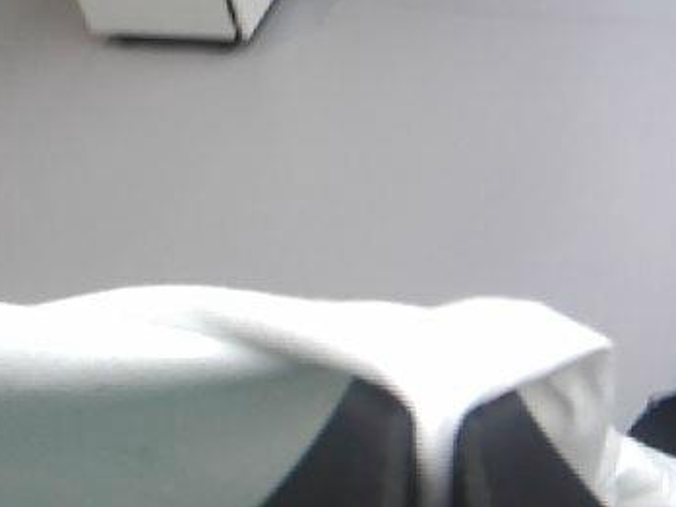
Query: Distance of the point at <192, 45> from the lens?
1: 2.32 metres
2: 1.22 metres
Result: 1: 2.32 metres
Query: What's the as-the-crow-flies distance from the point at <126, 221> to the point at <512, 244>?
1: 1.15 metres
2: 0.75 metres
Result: 2: 0.75 metres
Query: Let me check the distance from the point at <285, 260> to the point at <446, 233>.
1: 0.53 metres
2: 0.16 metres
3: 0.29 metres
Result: 3: 0.29 metres
